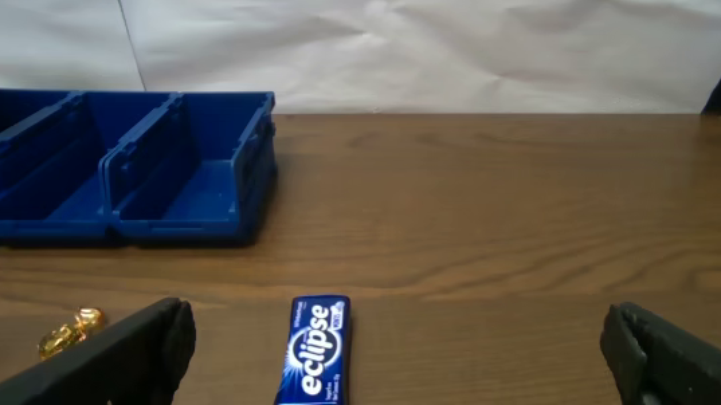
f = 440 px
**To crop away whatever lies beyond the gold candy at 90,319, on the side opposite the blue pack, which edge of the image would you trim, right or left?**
Left

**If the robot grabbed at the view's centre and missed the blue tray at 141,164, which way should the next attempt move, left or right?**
Left

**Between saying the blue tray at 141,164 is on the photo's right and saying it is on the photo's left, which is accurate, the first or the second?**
The second

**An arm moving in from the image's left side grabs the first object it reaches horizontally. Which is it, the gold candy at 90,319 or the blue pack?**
The gold candy

